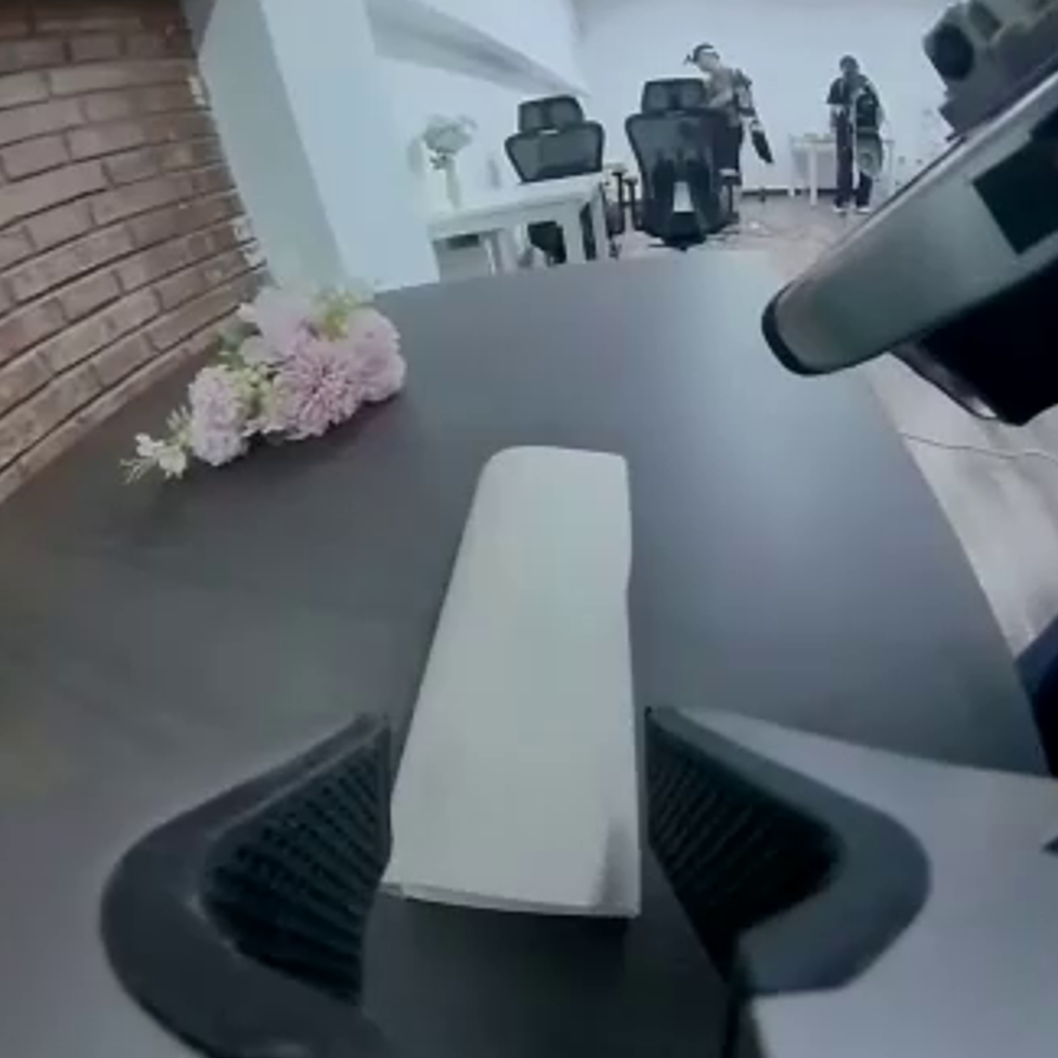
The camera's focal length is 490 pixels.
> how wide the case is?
5.9 cm
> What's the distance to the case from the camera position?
13.9 cm
